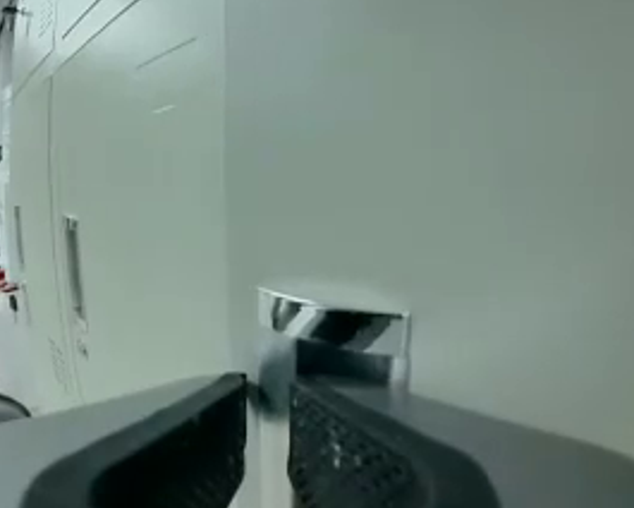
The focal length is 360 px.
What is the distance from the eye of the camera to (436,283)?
0.116 meters

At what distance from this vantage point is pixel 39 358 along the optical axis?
18.41 inches

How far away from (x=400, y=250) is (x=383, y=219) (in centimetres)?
1.1

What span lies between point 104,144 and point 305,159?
6.69 inches

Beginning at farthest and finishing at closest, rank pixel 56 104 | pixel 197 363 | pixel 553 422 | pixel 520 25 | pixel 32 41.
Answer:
pixel 32 41 → pixel 56 104 → pixel 197 363 → pixel 553 422 → pixel 520 25

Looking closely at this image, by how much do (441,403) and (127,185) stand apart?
193 millimetres

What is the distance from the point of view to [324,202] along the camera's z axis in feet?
0.410

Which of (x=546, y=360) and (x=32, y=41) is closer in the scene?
(x=546, y=360)

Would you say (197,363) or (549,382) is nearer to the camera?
(549,382)

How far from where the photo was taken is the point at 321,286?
0.417 feet

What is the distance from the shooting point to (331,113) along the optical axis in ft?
0.350

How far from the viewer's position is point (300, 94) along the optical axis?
4.41 inches

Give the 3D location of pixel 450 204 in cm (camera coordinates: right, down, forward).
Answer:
(3.8, -1.3, 10.2)

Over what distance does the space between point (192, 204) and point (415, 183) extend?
0.101 meters

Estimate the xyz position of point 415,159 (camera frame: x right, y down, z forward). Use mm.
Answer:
(27, -25, 95)

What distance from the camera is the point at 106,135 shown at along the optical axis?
205 millimetres

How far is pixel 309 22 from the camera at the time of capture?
4.08 inches

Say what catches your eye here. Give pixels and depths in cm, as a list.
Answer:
- chrome handle (331, 322): 12.4 cm
